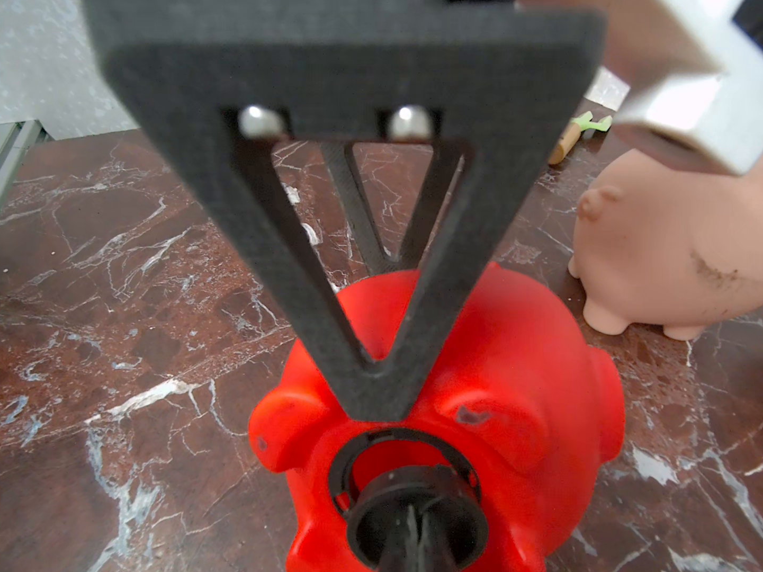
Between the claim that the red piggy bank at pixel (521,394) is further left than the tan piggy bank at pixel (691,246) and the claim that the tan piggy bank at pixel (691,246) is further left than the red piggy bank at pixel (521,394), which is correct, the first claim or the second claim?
The first claim

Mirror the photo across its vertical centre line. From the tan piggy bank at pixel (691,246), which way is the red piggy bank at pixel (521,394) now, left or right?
Right

